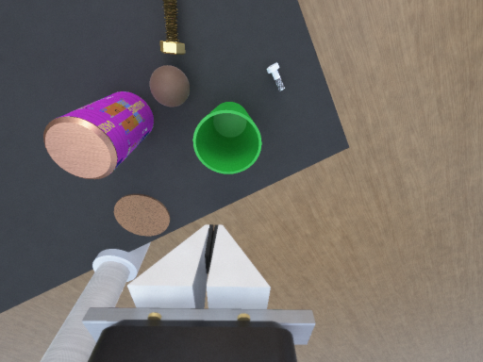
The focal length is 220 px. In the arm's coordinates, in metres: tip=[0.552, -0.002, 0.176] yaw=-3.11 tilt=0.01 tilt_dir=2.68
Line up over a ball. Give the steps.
Ball: pixel (169, 86)
Spot straight below the gripper: (228, 123)
Gap right in the image ≈ -0.065 m
Gap up in the image ≈ 0.055 m
Image right, in the arm's axes = (cos(yaw), sin(yaw)) = (cos(-3.11), sin(-3.11)) = (-1.000, -0.032)
Image up, in the arm's axes = (-sin(yaw), cos(yaw)) = (0.032, -1.000)
Move = gap right · image right + gap up · image up = -0.065 · (-1.000, -0.032) + 0.055 · (0.032, -1.000) = (0.067, -0.053) m
Target = tip + move = (0.552, -0.002) + (0.067, -0.053) = (0.619, -0.055) m
Distance to move = √(0.067² + (-0.053)²) = 0.085 m
Lined up before the move (within 0.02 m)? 0.085 ≥ 0.02, so no
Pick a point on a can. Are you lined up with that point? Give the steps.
Can: pixel (98, 135)
Spot straight below the gripper: (228, 123)
Gap right in the image ≈ -0.114 m
Gap up in the image ≈ 0.025 m (as if seen from straight overhead; perspective puts the point's pixel below the landing spot)
Image right, in the arm's axes = (cos(yaw), sin(yaw)) = (cos(-3.11), sin(-3.11)) = (-1.000, -0.032)
Image up, in the arm's axes = (-sin(yaw), cos(yaw)) = (0.032, -1.000)
Move = gap right · image right + gap up · image up = -0.114 · (-1.000, -0.032) + 0.025 · (0.032, -1.000) = (0.115, -0.021) m
Target = tip + move = (0.552, -0.002) + (0.115, -0.021) = (0.667, -0.023) m
Distance to move = √(0.115² + (-0.021)²) = 0.117 m
Lined up (within 0.02 m)? 0.117 ≥ 0.02, so no
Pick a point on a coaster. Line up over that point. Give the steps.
Coaster: pixel (141, 214)
Spot straight below the gripper: (228, 123)
Gap right in the image ≈ -0.158 m
Gap up in the image ≈ -0.174 m
Image right, in the arm's axes = (cos(yaw), sin(yaw)) = (cos(-3.11), sin(-3.11)) = (-1.000, -0.032)
Image up, in the arm's axes = (-sin(yaw), cos(yaw)) = (0.032, -1.000)
Move = gap right · image right + gap up · image up = -0.158 · (-1.000, -0.032) + (-0.174) · (0.032, -1.000) = (0.152, 0.179) m
Target = tip + move = (0.552, -0.002) + (0.152, 0.179) = (0.704, 0.177) m
Distance to move = √(0.152² + 0.179²) = 0.235 m
Lined up before the move (within 0.02 m)? 0.235 ≥ 0.02, so no
